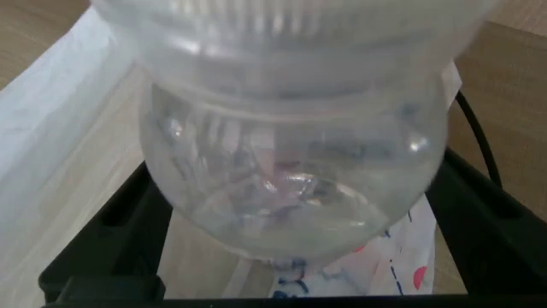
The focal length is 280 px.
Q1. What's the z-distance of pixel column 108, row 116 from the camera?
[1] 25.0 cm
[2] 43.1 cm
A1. 1

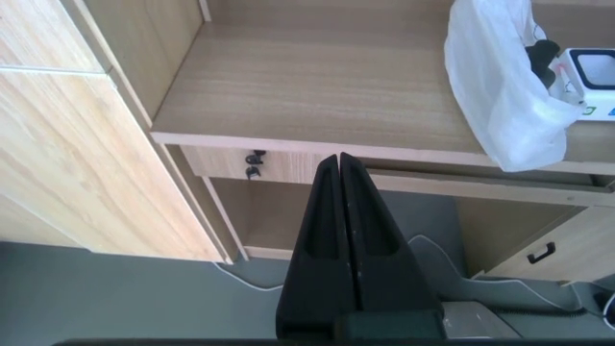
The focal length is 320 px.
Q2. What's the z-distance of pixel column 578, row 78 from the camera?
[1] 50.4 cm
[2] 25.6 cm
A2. 1

